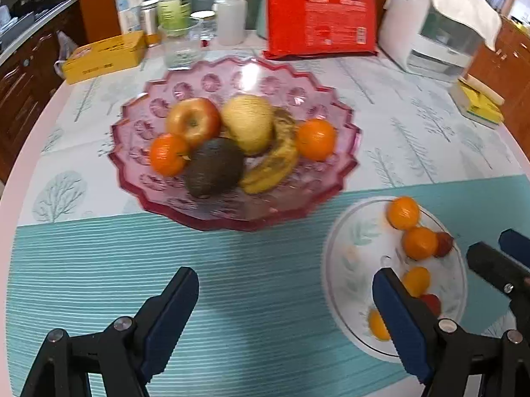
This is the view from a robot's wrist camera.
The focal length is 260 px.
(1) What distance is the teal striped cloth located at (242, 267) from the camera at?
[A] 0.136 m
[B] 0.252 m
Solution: B
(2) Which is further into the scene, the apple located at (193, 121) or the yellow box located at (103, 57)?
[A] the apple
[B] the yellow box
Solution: B
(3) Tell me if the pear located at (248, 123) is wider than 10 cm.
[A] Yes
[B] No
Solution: B
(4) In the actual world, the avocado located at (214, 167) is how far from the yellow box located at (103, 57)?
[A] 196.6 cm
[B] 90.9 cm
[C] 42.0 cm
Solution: C
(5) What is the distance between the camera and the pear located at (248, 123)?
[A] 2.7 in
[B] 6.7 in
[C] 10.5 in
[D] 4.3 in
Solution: C
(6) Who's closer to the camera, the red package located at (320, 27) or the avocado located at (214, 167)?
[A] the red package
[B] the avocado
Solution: B
